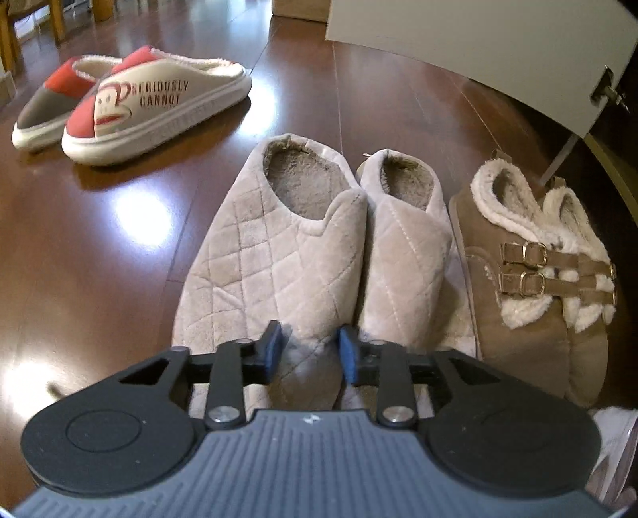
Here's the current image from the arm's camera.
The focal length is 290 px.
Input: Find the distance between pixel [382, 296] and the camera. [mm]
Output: 140
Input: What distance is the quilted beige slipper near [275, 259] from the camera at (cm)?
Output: 17.4
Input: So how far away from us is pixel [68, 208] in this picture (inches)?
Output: 9.2
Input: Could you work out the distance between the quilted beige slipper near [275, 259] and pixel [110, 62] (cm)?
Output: 42.4
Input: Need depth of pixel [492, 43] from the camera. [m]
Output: 0.214
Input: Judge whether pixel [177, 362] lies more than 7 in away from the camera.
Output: Nope.
